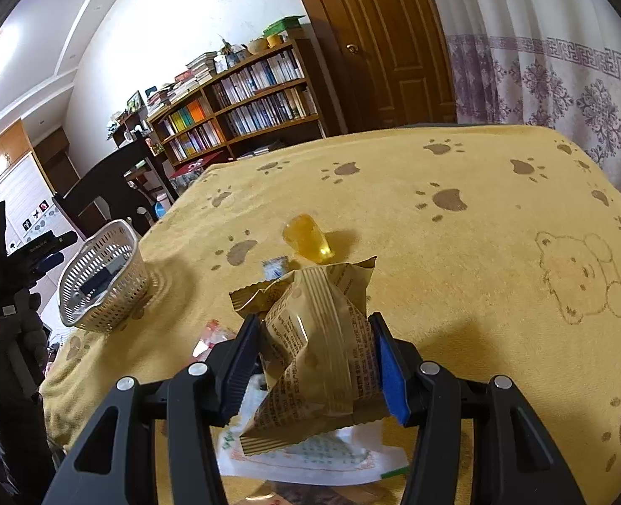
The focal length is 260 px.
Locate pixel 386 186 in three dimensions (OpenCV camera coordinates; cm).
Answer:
(9.3, -8.2, 30.3)

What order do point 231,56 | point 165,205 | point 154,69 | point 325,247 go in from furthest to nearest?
1. point 165,205
2. point 154,69
3. point 231,56
4. point 325,247

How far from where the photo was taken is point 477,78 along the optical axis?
0.817 meters

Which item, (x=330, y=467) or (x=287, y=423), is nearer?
(x=287, y=423)

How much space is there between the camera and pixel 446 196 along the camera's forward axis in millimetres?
252

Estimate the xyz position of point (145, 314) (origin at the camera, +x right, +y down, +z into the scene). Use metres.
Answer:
(-0.209, 0.078, 0.273)

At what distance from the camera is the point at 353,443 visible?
10.9 centimetres

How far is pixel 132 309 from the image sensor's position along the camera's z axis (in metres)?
0.284

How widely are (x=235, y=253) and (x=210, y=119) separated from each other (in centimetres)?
190.1

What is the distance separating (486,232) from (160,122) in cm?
265.3

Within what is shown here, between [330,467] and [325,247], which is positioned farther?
[325,247]

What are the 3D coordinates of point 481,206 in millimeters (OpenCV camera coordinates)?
(179, -49, 224)

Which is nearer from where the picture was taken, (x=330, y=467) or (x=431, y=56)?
(x=330, y=467)

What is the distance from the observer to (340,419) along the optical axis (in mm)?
86

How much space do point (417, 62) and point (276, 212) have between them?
1528 mm

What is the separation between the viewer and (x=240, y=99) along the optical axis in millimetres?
1562

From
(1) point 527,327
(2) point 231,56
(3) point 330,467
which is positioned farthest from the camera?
(2) point 231,56

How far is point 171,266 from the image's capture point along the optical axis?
0.329 m

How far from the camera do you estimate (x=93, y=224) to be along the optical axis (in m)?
4.104

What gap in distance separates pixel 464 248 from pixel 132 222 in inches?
36.44

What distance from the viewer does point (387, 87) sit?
1343mm

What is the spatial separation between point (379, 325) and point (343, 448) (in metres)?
0.078

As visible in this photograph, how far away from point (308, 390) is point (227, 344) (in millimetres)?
35
